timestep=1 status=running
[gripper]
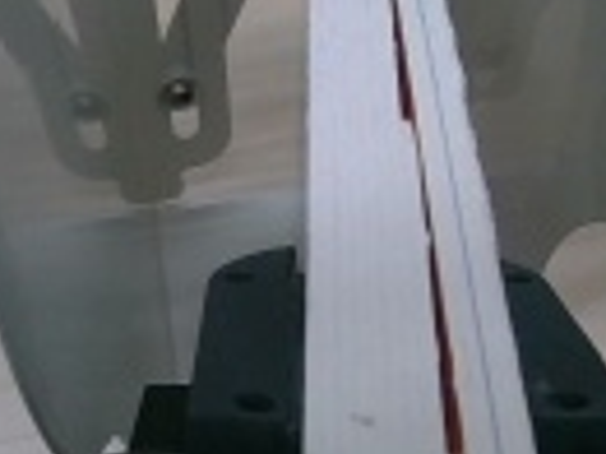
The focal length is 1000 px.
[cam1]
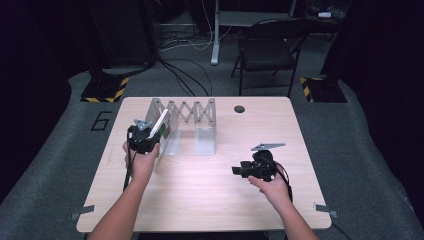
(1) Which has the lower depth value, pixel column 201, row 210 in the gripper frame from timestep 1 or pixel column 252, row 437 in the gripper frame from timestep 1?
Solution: pixel column 252, row 437 in the gripper frame from timestep 1
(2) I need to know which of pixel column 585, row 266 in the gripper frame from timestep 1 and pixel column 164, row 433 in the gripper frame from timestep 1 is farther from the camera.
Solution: pixel column 585, row 266 in the gripper frame from timestep 1
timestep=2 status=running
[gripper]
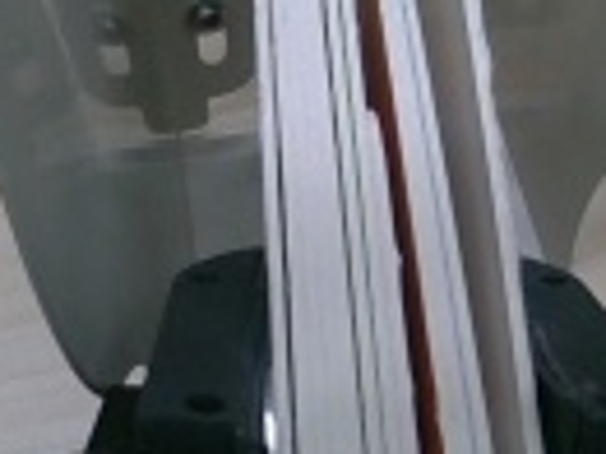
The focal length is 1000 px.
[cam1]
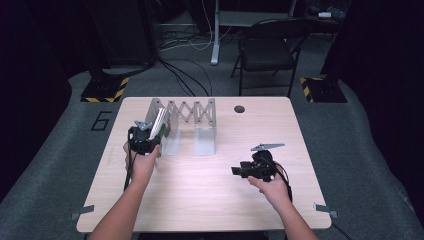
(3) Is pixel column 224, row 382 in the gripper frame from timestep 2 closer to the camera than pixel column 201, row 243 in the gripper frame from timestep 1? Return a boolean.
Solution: True
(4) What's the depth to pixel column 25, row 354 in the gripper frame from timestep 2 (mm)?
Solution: 219
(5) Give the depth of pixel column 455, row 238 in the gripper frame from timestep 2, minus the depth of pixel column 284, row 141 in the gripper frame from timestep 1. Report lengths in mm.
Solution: -186
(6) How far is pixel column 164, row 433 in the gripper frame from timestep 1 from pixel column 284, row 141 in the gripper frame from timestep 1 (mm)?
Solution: 198
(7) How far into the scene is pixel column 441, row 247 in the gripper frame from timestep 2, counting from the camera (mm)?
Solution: 92
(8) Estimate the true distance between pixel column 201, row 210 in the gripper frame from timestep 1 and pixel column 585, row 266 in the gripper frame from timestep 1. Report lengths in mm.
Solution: 99
